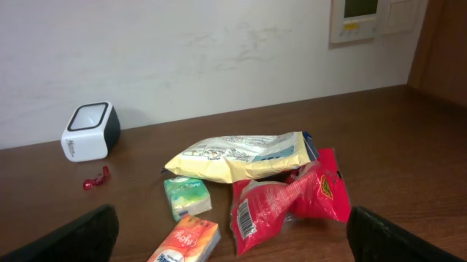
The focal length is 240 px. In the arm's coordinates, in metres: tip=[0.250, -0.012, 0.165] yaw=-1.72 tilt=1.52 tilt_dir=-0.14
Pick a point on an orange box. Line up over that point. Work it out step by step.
Orange box: at (190, 242)
Where the gripper would land: below the picture
Error right in the picture ≈ -0.065 m
Error up in the picture ≈ 0.104 m
Picture right, in the arm's axes = (cos(yaw), sin(yaw)) = (cos(-1.72), sin(-1.72)) = (-0.149, -0.989)
Picture up, in the arm's axes = (-sin(yaw), cos(yaw)) = (0.989, -0.149)
Move = error right × picture right + error up × picture up = -0.065 × (-0.149, -0.989) + 0.104 × (0.989, -0.149) = (0.113, 0.049) m
New position = tip + move = (0.250, -0.012) + (0.113, 0.049) = (0.363, 0.037) m
Distance to move = √(0.113² + 0.049²) = 0.123 m
Lined up before moving (within 0.02 m)? 0.123 ≥ 0.02, so no
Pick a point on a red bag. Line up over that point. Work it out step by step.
Red bag: at (323, 203)
Where the gripper would land: below the picture
Error right in the picture ≈ 0.083 m
Error up in the picture ≈ 0.121 m
Picture right, in the arm's axes = (cos(yaw), sin(yaw)) = (cos(-1.72), sin(-1.72)) = (-0.149, -0.989)
Picture up, in the arm's axes = (-sin(yaw), cos(yaw)) = (0.989, -0.149)
Move = error right × picture right + error up × picture up = 0.083 × (-0.149, -0.989) + 0.121 × (0.989, -0.149) = (0.107, -0.100) m
New position = tip + move = (0.250, -0.012) + (0.107, -0.100) = (0.357, -0.112) m
Distance to move = √(0.107² + (-0.100)²) = 0.146 m
Lined up before moving (within 0.02 m)? 0.146 ≥ 0.02, so no
